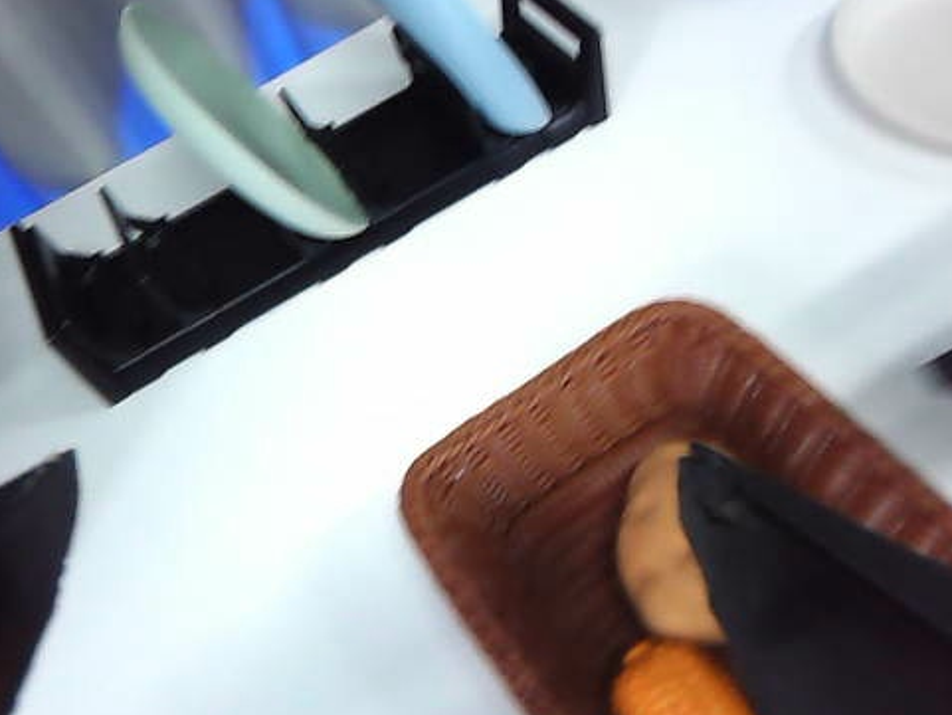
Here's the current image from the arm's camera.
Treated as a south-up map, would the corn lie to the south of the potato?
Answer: No
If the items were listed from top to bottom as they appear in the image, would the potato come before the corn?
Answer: Yes
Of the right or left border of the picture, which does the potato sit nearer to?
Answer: Right
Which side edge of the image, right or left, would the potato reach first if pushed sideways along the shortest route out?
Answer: Right
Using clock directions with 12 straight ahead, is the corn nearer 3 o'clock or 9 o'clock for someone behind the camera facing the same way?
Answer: 3 o'clock
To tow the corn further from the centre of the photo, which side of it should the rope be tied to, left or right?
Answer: Right
